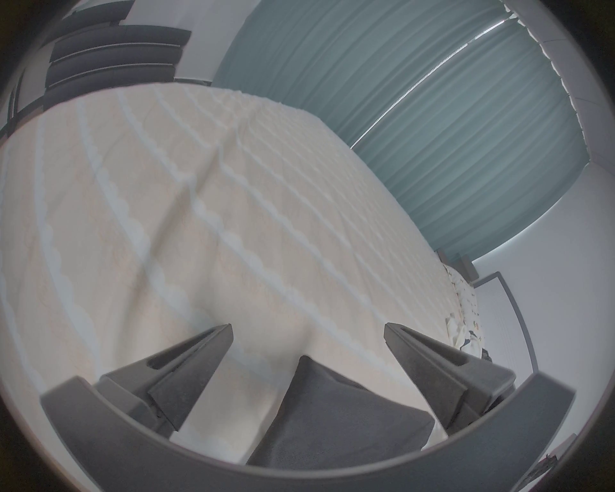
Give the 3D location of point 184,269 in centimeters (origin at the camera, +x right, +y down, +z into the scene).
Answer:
(-10.0, 2.0, 11.6)

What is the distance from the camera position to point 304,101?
3.685ft

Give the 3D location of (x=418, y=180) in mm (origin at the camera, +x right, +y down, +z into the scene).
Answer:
(935, -545, 1172)

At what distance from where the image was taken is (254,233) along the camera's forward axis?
179 mm

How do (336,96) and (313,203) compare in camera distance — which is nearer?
(313,203)

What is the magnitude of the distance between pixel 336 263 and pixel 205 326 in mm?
188

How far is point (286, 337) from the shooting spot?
5.66 inches

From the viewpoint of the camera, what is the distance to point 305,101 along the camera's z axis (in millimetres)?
1125

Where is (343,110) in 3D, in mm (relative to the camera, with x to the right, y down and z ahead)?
(296, -1078, 1076)

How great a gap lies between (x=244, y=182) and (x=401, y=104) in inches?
56.07

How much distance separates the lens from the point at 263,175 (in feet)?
0.79

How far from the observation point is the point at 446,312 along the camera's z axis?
1.868 feet

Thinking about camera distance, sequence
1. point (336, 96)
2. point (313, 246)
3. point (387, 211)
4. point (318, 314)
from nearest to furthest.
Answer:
point (318, 314) → point (313, 246) → point (387, 211) → point (336, 96)

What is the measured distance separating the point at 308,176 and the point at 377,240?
230mm

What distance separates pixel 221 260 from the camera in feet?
0.47

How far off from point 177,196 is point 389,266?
0.41 m

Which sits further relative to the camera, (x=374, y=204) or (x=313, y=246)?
(x=374, y=204)

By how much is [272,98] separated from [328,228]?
1622 millimetres

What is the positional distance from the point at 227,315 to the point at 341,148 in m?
0.88

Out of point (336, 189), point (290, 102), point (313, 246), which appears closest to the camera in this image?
point (313, 246)

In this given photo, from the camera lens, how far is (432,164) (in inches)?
41.27

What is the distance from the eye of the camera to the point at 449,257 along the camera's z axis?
1.44 meters

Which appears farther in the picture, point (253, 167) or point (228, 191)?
point (253, 167)
